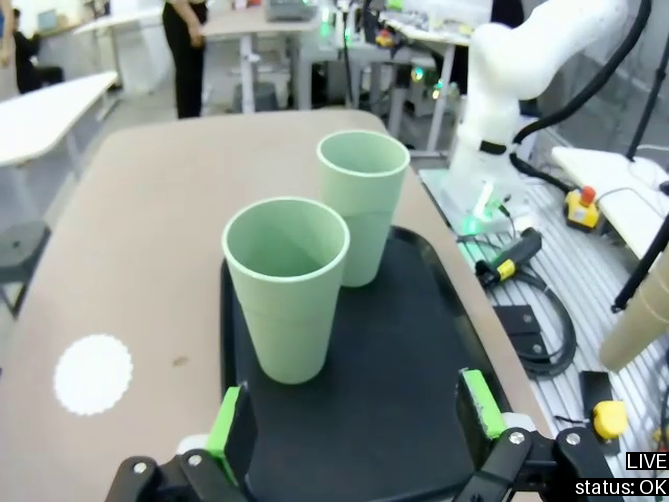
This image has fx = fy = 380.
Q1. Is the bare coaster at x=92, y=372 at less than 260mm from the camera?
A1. No.

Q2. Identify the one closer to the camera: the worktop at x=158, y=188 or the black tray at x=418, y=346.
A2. black tray

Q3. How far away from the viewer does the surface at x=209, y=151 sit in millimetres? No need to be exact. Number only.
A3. 646

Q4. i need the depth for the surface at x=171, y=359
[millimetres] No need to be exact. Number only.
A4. 355

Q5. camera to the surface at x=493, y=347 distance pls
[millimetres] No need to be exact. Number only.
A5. 388

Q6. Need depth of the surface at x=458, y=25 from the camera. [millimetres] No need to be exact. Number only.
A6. 1861

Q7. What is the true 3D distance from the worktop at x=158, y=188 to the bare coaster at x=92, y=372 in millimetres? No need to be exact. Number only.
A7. 325

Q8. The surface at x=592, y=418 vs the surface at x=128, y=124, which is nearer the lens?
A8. surface at x=592, y=418

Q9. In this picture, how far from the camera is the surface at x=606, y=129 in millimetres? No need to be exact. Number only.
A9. 2556

